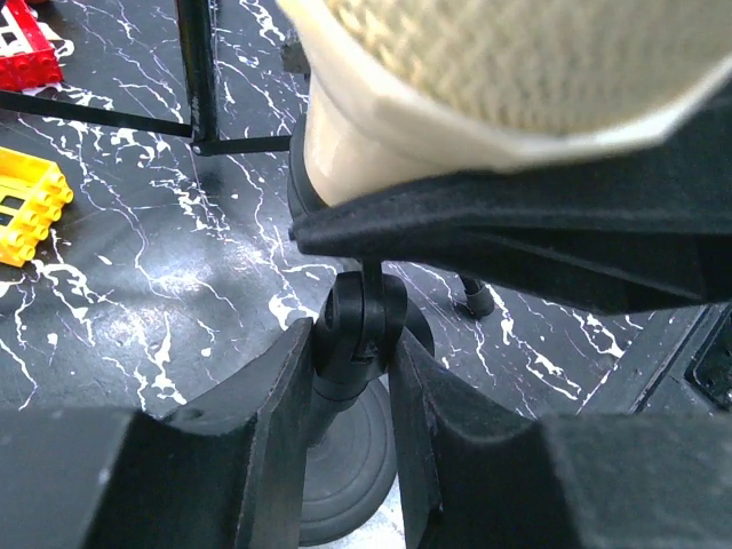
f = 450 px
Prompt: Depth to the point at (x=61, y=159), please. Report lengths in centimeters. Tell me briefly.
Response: Depth: 32.8 centimetres.

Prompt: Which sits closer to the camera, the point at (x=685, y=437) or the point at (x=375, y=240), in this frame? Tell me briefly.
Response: Going with the point at (x=685, y=437).

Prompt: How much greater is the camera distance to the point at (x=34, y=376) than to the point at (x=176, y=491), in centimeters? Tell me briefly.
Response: It's 21.8 centimetres deeper.

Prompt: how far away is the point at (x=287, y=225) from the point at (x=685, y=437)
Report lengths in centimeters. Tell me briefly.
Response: 32.6 centimetres or so.

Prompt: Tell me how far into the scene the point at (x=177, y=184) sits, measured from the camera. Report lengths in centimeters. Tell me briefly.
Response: About 34.0 centimetres from the camera.

